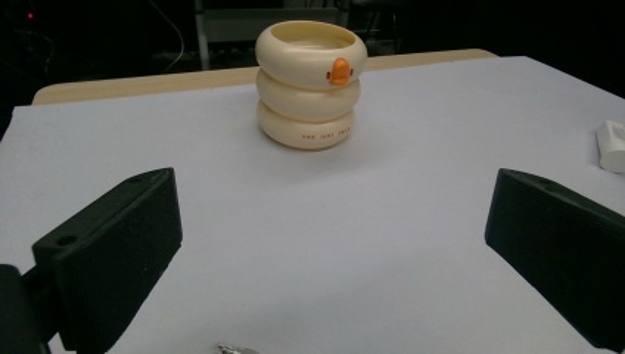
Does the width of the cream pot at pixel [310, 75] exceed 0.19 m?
No.

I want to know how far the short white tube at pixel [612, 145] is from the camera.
0.347 m.

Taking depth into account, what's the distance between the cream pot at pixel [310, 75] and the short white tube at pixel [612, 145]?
0.345 m.

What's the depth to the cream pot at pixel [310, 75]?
0.265 m.

